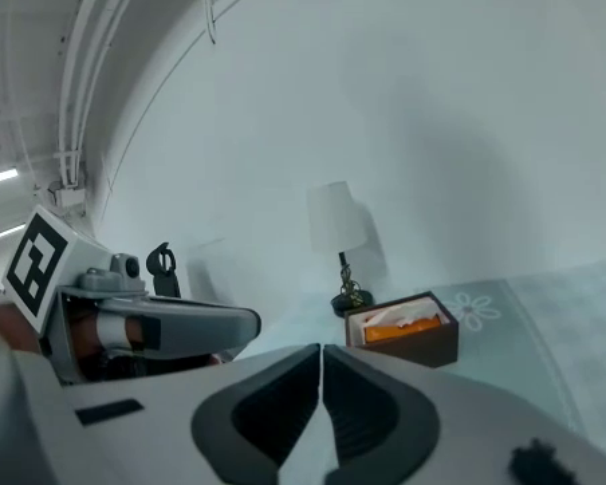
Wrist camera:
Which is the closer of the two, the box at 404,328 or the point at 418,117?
the box at 404,328
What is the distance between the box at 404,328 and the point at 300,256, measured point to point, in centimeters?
approx. 50.2 cm
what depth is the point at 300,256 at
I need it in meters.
approx. 0.776 m
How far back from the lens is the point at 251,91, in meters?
approx. 0.688 m
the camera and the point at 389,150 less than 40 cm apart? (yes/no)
no
